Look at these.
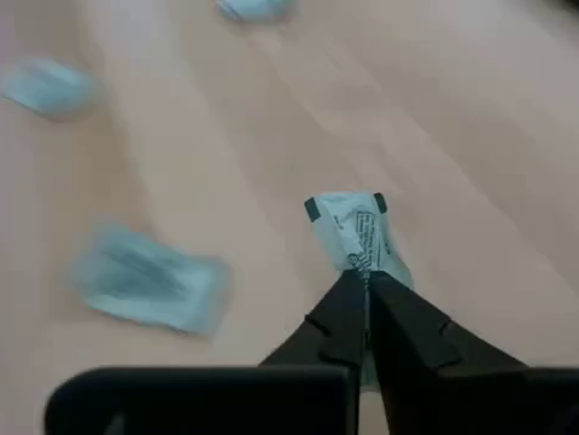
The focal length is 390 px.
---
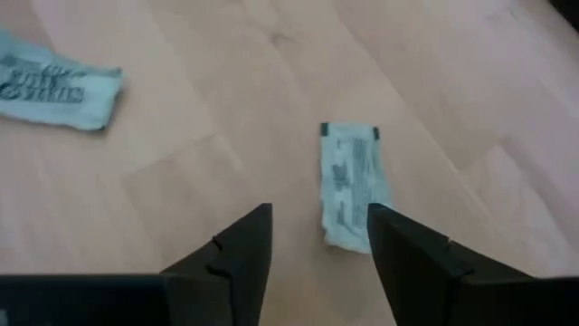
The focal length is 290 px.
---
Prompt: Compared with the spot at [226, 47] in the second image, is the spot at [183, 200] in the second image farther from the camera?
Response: No

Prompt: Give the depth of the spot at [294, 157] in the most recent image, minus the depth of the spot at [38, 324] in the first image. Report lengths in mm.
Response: -25

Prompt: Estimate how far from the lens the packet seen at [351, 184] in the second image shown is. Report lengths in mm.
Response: 137

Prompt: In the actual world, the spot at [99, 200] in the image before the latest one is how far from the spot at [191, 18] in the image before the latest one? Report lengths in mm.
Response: 164

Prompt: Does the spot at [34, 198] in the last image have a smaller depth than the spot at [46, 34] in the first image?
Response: Yes

